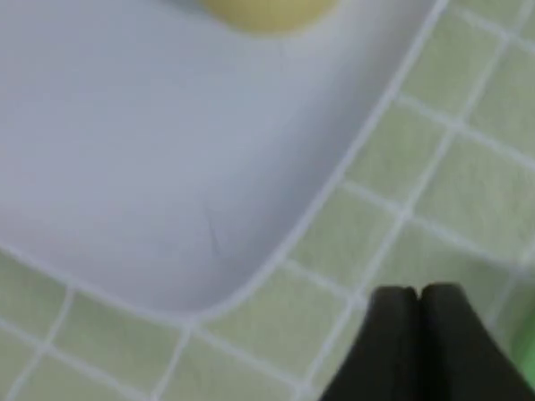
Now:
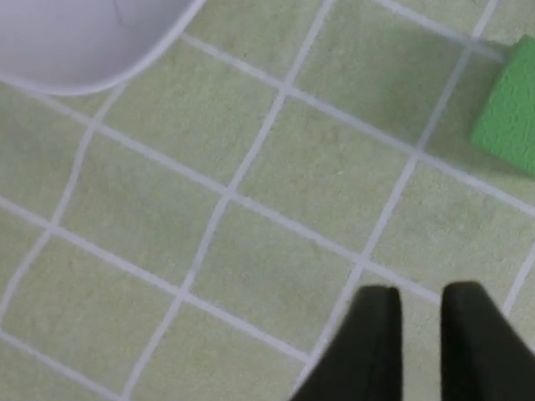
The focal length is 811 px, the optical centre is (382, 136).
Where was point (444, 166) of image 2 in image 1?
hidden
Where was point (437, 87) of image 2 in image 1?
[488, 309]
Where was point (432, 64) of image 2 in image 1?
[484, 290]
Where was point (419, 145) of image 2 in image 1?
hidden
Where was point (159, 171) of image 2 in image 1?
[245, 368]
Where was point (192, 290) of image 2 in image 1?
out of view
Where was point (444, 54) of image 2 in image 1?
[494, 281]
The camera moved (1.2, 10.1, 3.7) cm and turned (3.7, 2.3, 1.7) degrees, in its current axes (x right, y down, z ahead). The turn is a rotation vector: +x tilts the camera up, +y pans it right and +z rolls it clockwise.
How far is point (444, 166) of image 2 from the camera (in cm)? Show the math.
In image 1: hidden, so can't triangulate
Depth ≈ 26.8 cm
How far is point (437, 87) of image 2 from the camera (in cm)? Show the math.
In image 1: (488, 309)
Lens distortion: small
Without the rotation = (488, 309) rotated by (-3.7, -2.3, -1.7) degrees = (462, 361)
Parallax in y = 361 − 87 = 274 px
Pixels from centre = 361 − 136 = 225 px
Depth = (focal length × move down − pixels from centre × move ahead) / parallax = (811 × 10.1 − 225 × 3.7) / 274 = (8191.1 − 832.5) / 274 = 7358.6 / 274 = 26.9 cm
